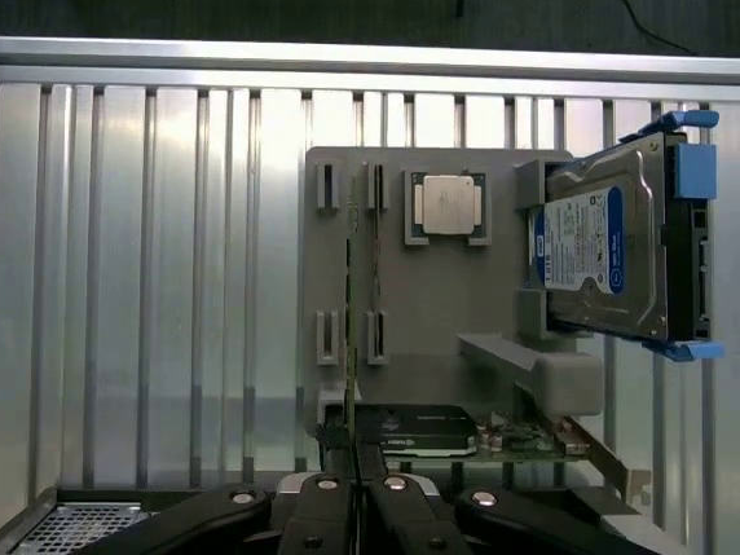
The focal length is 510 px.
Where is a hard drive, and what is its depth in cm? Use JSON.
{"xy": [617, 238], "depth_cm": 27.4}
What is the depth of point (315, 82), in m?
0.394
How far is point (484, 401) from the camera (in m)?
0.380
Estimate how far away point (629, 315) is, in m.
0.265
